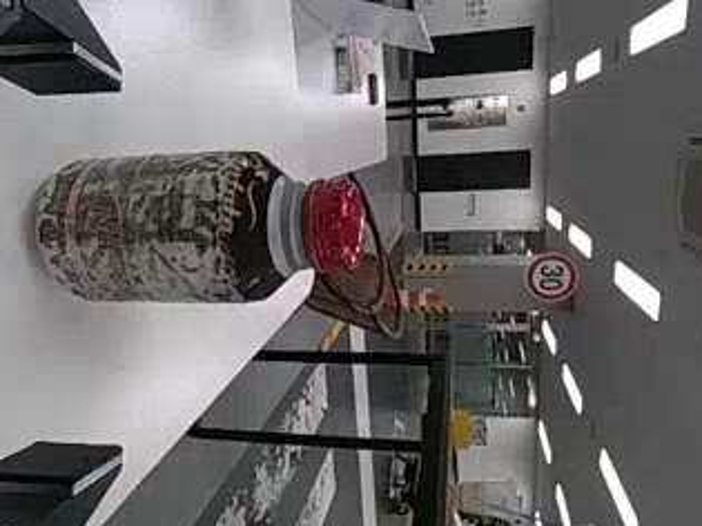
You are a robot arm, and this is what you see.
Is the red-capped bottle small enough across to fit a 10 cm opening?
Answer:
yes
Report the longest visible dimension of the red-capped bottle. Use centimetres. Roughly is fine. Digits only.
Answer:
13
